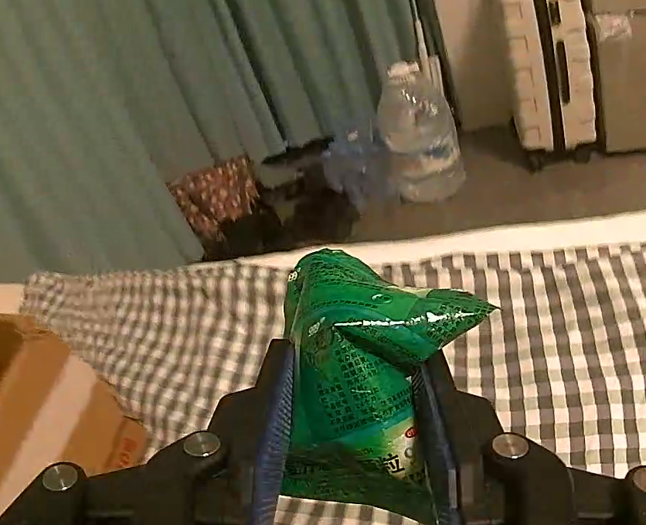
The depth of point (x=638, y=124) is 50.9 inches.
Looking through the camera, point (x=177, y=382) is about 15.8 inches away.
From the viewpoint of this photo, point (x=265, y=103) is 80.9 inches away.
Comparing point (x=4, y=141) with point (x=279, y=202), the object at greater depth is point (x=279, y=202).
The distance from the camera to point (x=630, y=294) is 11.4 inches.
